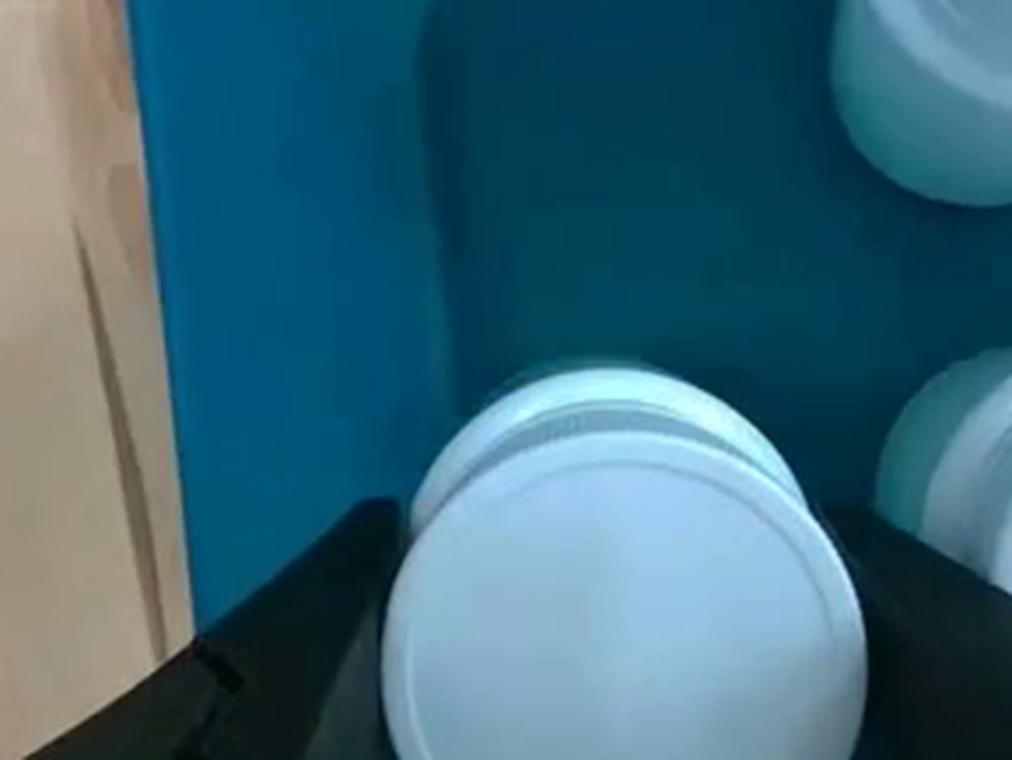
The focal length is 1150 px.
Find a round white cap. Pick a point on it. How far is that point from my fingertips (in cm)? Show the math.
Where the fingertips would meet: pixel (634, 559), depth ≈ 10.9 cm
Round white cap: pixel (625, 621), depth ≈ 8.5 cm
Ahead = object depth − fingertip depth = 8.5 − 10.9 = -2.4 cm
Right of the fingertips ≈ -0.3 cm
Down from the fingertips ≈ 0.0 cm
Distance = √(ahead² + right² + down²) = √((-2.4)² + (-0.3)² + 0.0²) = 2.4 cm
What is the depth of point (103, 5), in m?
0.19
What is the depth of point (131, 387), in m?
0.18
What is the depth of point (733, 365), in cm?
16.2
